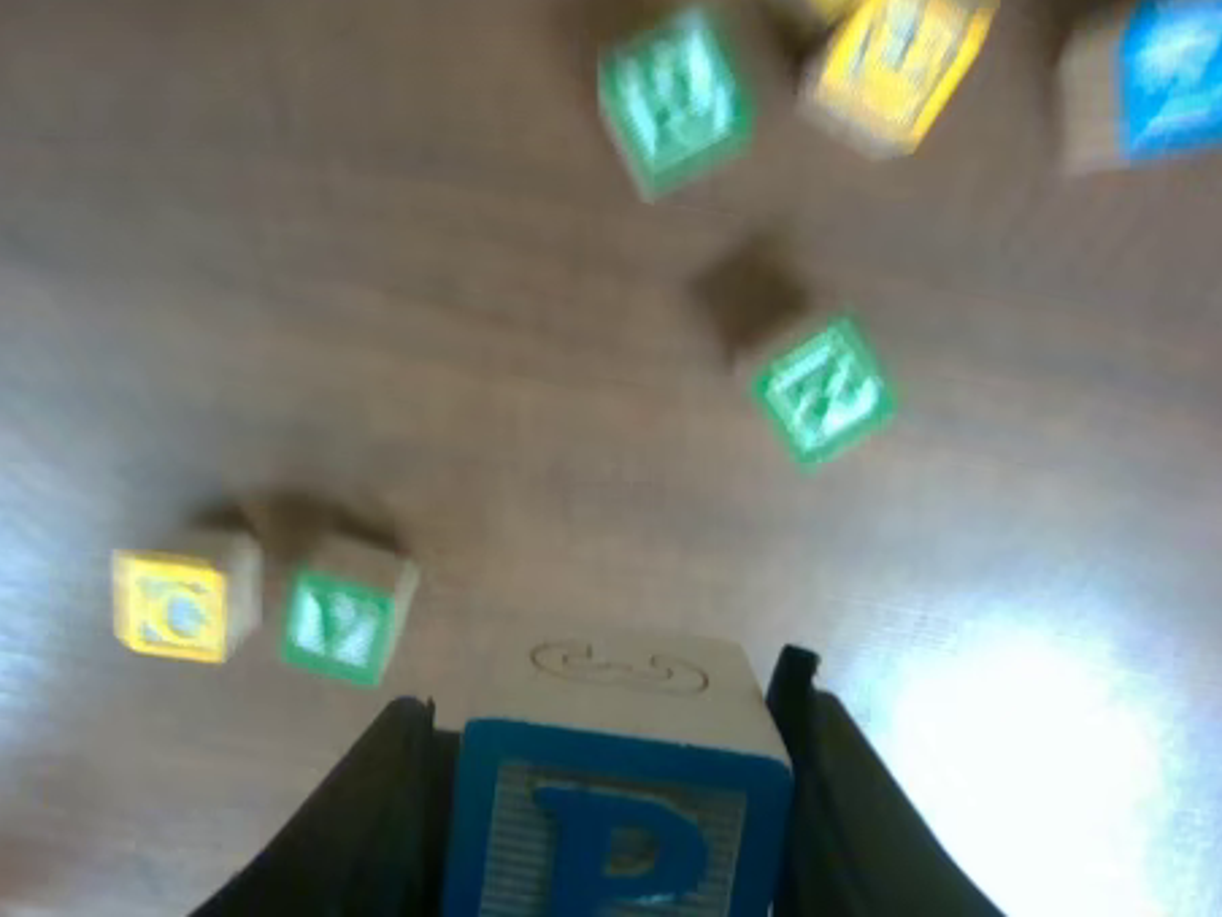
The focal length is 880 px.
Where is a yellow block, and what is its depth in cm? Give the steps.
Pixel: (907, 41)
Endpoints: (855, 15), (956, 82)
Size in the image = sqrt((956 - 855)**2 + (82 - 15)**2) = 121 px
True size ~ 3.0 cm
Depth = focal length * true size / size in the image = 880 * 3.0 / 121 = 21.8 cm
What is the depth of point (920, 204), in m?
0.251
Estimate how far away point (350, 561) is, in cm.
26.5
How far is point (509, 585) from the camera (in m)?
0.283
